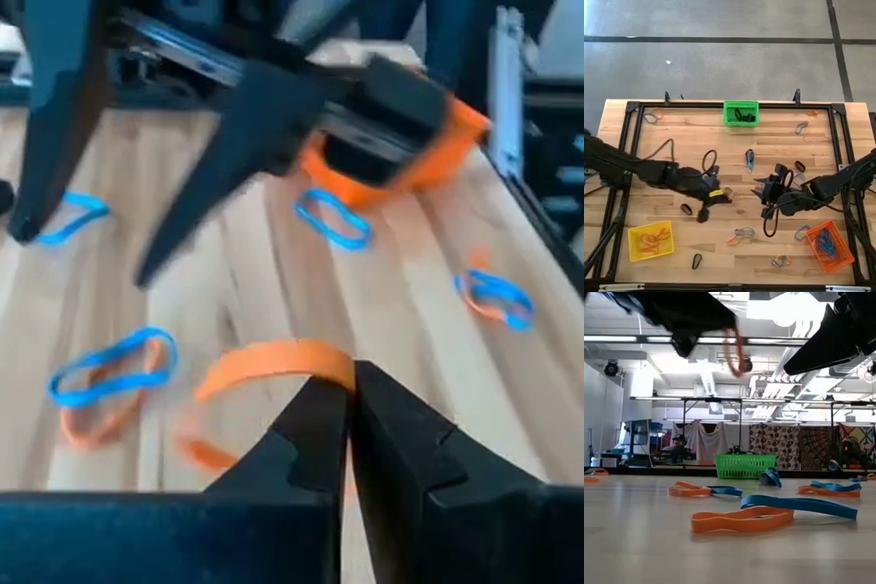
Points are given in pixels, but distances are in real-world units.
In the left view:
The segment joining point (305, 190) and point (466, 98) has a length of 22cm.
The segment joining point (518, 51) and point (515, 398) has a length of 35cm.
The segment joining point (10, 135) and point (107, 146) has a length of 8cm.
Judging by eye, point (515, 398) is 32cm from the camera.
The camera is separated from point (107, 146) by 46cm.
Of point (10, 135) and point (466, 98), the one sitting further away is point (466, 98).
